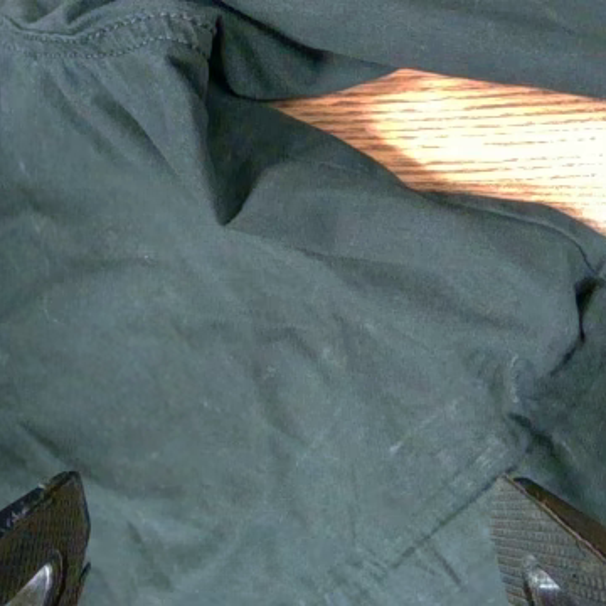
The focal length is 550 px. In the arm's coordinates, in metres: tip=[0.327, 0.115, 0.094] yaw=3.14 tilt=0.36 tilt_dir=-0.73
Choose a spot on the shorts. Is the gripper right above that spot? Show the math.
Shorts: pixel (189, 335)
Spot straight below the gripper: (381, 347)
Error right in the image: about -0.077 m
Error up in the image: about -0.002 m
Image right, in the arm's axes = (cos(yaw), sin(yaw)) = (cos(3.14), sin(3.14)) = (-1.000, 0.002)
Image up, in the arm's axes = (-sin(yaw), cos(yaw)) = (-0.002, -1.000)
Move = error right * image right + error up * image up = -0.077 * (-1.000, 0.002) + (-0.002) * (-0.002, -1.000) = (0.077, 0.002) m
Target = tip + move = (0.327, 0.115) + (0.077, 0.002) = (0.404, 0.117) m
Distance to move = sqrt(0.077^2 + 0.002^2) = 0.077 m
Lined up (within 0.02 m)? 0.077 >= 0.02, so no
